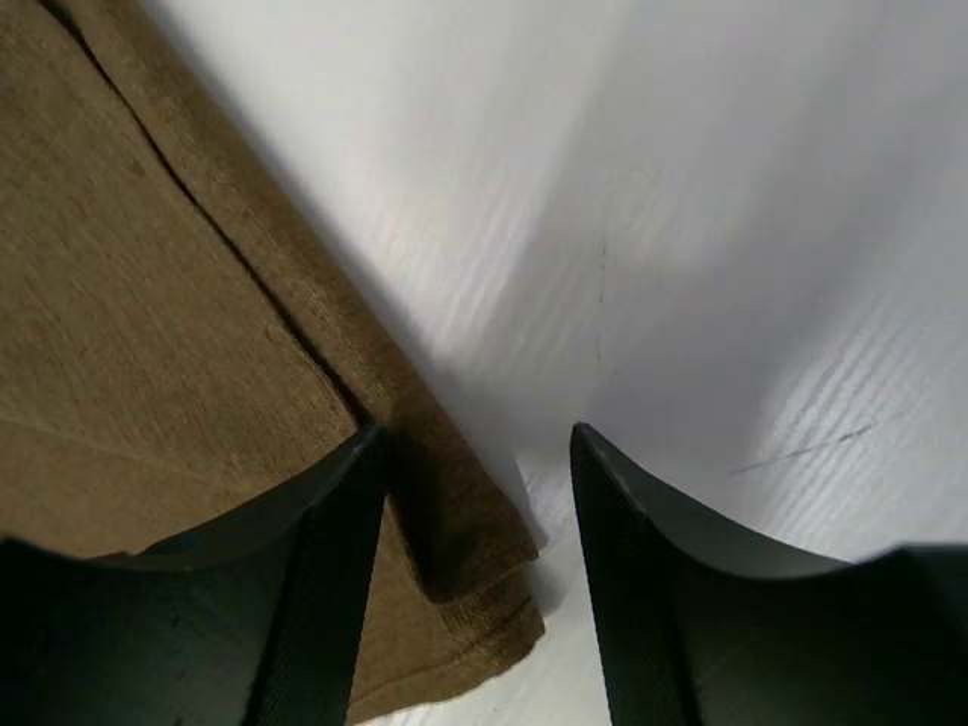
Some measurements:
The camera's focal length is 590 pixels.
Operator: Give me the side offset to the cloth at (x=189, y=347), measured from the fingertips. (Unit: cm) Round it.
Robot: 9 cm left to line up with the cloth at (x=189, y=347).
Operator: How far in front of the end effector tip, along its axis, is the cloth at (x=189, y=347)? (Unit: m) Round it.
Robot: Estimated 0.03 m.
